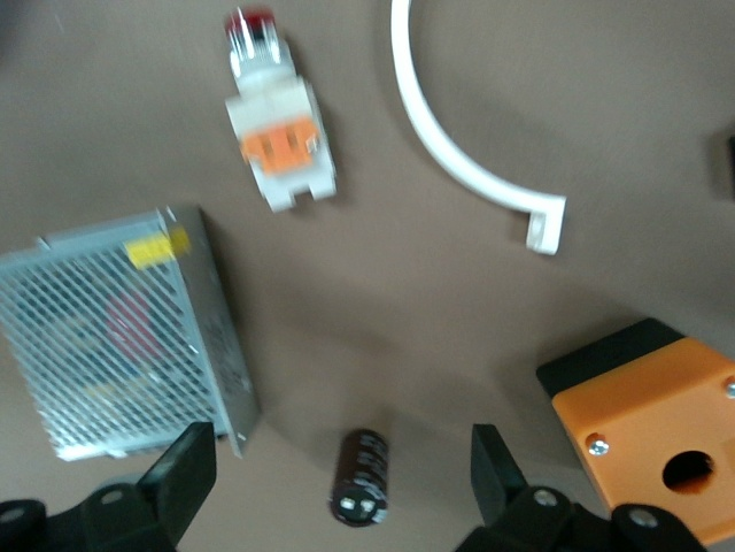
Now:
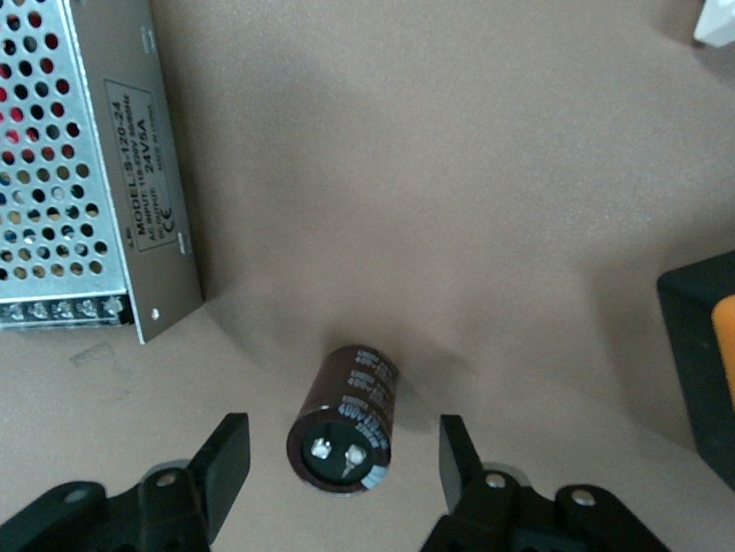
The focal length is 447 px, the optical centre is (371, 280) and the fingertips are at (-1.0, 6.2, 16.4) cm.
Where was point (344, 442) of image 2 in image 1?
[359, 498]
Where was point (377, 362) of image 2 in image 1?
[373, 441]
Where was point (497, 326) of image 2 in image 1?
[446, 404]
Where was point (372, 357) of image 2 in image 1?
[370, 438]
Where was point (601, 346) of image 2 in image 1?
[511, 410]
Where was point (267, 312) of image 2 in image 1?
[301, 414]
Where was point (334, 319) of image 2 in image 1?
[344, 411]
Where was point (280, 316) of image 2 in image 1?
[310, 416]
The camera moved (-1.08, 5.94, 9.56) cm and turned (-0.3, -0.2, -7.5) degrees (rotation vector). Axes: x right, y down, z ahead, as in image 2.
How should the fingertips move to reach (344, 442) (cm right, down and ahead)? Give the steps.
In image 1: (359, 498)
Lens distortion: small
With the camera's turn undone = (359, 498) rotated by (0.3, 0.2, 7.5) degrees = (332, 492)
Parallax in y = 492 - 442 = 50 px
Pixels from centre = 492 - 280 = 212 px
Depth = (focal length × move down - pixels from centre × move ahead) / parallax = (447 × 5.94 - 212 × 9.56) / 50 = (2655.18 - 2026.72) / 50 = 628.46 / 50 = 12.6 cm
Right of the camera = (x - centre x) × depth / focal length = (344 - 371) × 12.6 / 447 = -0.8 cm
Down from the camera = (y - centre y) × depth / focal length = (442 - 280) × 12.6 / 447 = 4.6 cm
From the fingertips = (right, down, depth) - fingertips = (-0.8, 4.6, 12.6) - (-1.0, 6.2, 16.4) = (0.2, -1.6, -3.8) cm
Between the fingers? no
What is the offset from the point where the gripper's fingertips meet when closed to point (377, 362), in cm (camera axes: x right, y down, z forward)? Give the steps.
In image 1: (373, 441)
Lens distortion: small
With the camera's turn undone = (373, 441) rotated by (0.3, 0.2, 7.5) degrees = (354, 437)
Parallax in y = 437 - 362 = 75 px
Pixels from centre = 437 - 280 = 157 px
Depth = (focal length × move down - pixels from centre × move ahead) / parallax = (447 × 5.94 - 157 × 9.56) / 75 = (2655.18 - 1500.92) / 75 = 1154.26 / 75 = 15.4 cm
Right of the camera = (x - centre x) × depth / focal length = (377 - 371) × 15.4 / 447 = 0.2 cm
Down from the camera = (y - centre y) × depth / focal length = (362 - 280) × 15.4 / 447 = 2.8 cm
From the fingertips = (right, down, depth) - fingertips = (0.2, 2.8, 15.4) - (-1.0, 6.2, 16.4) = (1.2, -3.4, -1.0) cm
Between the fingers? no
